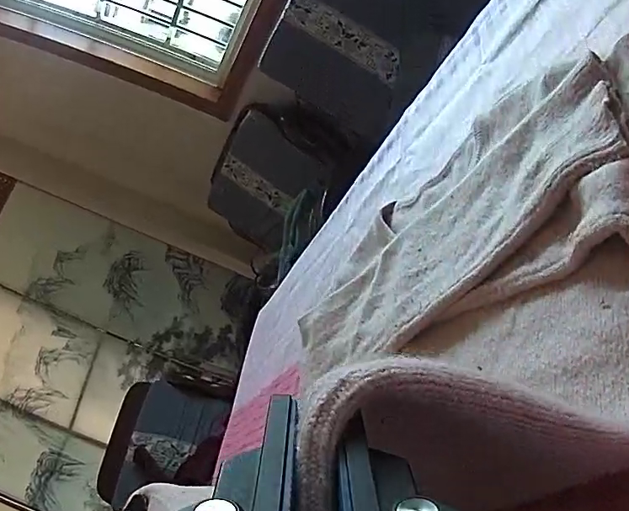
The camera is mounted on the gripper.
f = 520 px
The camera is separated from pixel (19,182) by 7 feet.
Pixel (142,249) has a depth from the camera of 7 feet.
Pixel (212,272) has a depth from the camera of 8 feet.
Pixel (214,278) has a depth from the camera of 8 feet.
